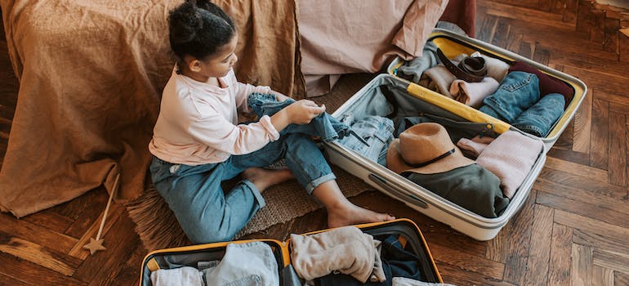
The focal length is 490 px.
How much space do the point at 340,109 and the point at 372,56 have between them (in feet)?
0.88

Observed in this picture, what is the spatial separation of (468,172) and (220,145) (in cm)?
59

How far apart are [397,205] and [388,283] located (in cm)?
28

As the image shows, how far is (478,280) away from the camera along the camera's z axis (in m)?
1.17

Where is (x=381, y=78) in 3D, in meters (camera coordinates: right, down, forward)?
(0.20, -0.20, 1.48)

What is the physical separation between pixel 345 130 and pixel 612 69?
3.51ft

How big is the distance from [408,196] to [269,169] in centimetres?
38

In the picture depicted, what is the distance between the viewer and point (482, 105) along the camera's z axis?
1.45 m

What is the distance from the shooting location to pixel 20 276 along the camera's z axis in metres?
1.16

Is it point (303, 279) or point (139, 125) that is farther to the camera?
point (139, 125)

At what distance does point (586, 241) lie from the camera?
1.24 metres

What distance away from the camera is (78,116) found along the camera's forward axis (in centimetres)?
123

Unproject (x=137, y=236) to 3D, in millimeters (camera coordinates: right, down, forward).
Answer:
(-447, 237, 1245)

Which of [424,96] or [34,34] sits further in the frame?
[424,96]

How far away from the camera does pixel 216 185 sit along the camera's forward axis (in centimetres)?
120

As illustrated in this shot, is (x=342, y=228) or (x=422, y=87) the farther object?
(x=422, y=87)

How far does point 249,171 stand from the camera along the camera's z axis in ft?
4.32

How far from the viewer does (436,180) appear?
1.19m

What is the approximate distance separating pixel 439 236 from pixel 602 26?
1.21 m

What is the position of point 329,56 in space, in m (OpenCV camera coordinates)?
(0.04, -0.26, 1.46)

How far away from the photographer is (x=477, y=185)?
1152mm
